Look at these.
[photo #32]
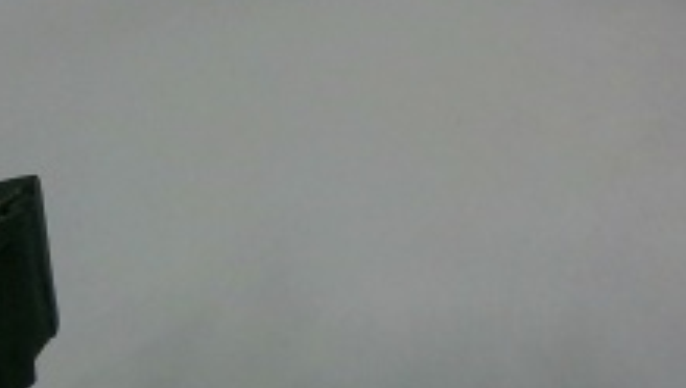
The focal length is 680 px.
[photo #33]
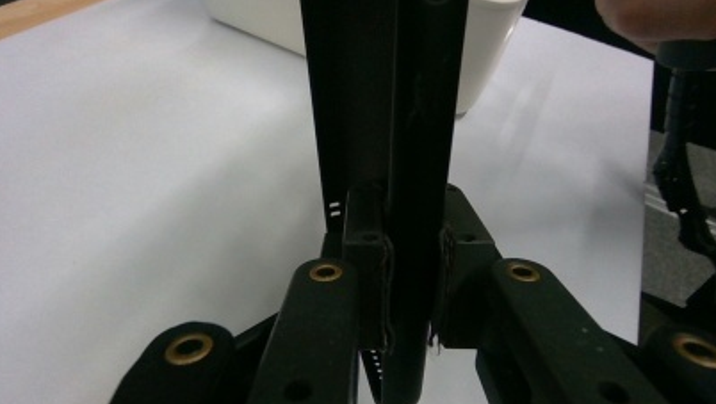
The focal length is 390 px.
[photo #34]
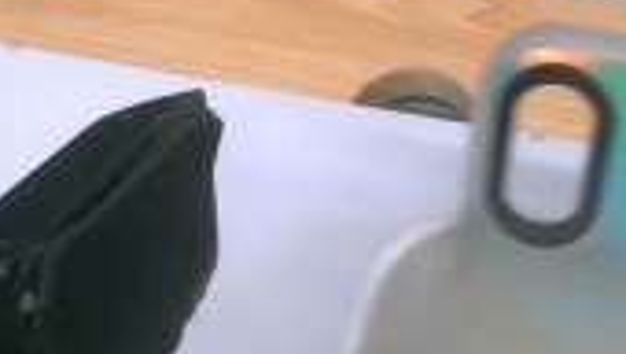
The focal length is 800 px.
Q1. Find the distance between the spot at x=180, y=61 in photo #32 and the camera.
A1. 26.6 centimetres

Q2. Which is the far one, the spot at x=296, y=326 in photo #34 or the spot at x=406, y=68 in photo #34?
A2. The spot at x=406, y=68 in photo #34

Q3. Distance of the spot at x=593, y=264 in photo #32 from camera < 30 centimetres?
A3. Yes

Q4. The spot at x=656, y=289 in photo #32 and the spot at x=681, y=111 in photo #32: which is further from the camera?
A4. The spot at x=681, y=111 in photo #32

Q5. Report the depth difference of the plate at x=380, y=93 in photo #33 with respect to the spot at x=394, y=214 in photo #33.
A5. 3.0 centimetres

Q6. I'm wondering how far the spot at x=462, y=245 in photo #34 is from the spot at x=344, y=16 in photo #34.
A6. 21.8 centimetres

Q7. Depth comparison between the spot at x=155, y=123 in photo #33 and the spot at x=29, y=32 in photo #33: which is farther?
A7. The spot at x=29, y=32 in photo #33

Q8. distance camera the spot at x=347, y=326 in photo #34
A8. 24.4 centimetres

